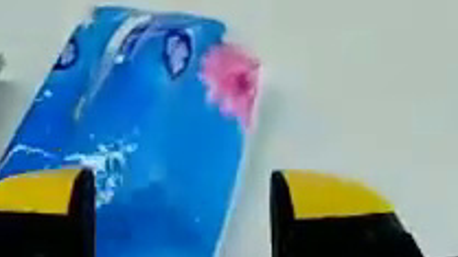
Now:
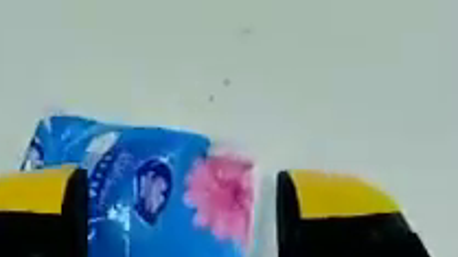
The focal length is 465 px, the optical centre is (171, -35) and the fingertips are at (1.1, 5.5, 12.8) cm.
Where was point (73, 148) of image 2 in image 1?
[106, 32]
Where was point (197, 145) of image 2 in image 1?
[214, 30]
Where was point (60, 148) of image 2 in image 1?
[94, 38]
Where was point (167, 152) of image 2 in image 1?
[190, 28]
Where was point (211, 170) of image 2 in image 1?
[223, 59]
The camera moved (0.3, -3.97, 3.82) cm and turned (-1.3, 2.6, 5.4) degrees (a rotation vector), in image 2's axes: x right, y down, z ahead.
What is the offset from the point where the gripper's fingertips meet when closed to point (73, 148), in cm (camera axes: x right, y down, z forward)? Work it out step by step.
In image 1: (106, 32)
Lens distortion: too large to triangulate
Estimated depth ~ 14.7 cm
Right of the camera ~ -3.3 cm
Down from the camera ~ 6.2 cm
Offset = (right, down, depth) - fingertips = (-3.3, 6.2, 14.7) - (1.1, 5.5, 12.8) = (-4.4, 0.7, 1.9) cm
Between the fingers? no
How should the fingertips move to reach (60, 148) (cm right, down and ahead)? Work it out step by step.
In image 1: (94, 38)
Lens distortion: too large to triangulate
Estimated depth ~ 15.0 cm
Right of the camera ~ -3.9 cm
Down from the camera ~ 6.4 cm
Offset = (right, down, depth) - fingertips = (-3.9, 6.4, 15.0) - (1.1, 5.5, 12.8) = (-5.0, 0.9, 2.2) cm
Between the fingers? no
